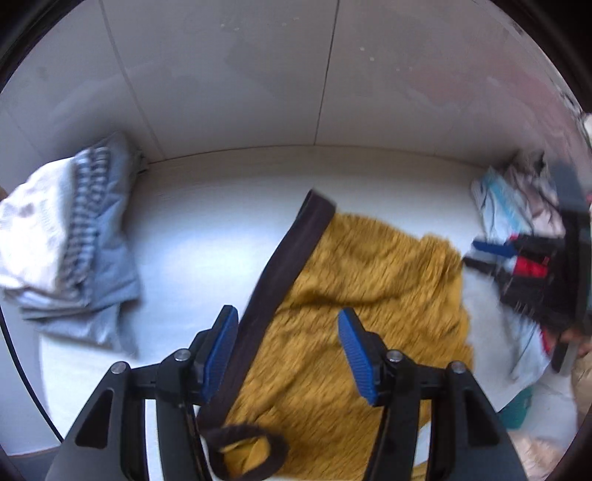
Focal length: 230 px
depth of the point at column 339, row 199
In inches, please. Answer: I'd estimate 9.9 in.
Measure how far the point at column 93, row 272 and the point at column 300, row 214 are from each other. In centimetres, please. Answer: approx 22.9 cm
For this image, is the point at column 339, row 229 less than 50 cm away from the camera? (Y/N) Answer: Y
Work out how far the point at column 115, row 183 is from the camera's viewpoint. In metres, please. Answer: Close to 0.191 m.
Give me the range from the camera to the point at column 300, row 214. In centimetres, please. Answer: I'd estimate 24.1 cm.
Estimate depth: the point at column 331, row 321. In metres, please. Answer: It's 0.202 m away.
